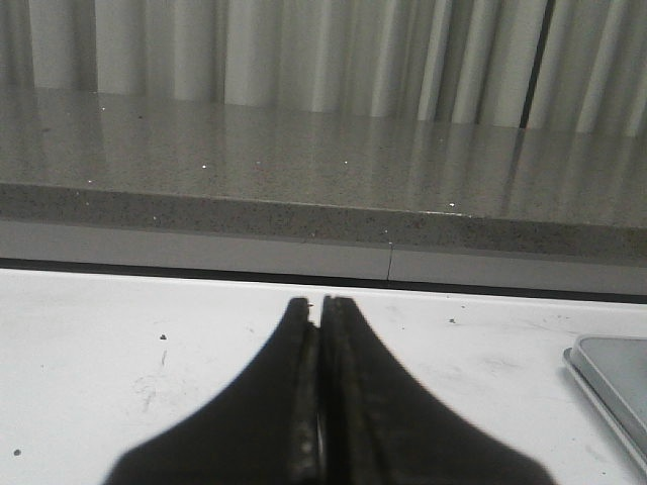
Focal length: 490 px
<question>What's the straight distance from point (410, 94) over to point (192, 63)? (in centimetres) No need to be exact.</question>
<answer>Around 46 centimetres.</answer>
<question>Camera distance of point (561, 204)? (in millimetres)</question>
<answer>Around 594 millimetres.</answer>
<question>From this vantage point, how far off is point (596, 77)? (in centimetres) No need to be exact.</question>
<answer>Around 107 centimetres.</answer>
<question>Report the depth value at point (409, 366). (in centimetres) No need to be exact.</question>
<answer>Around 43 centimetres.</answer>
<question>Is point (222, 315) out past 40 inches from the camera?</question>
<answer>No.</answer>
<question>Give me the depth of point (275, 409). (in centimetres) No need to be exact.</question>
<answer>Around 7 centimetres.</answer>
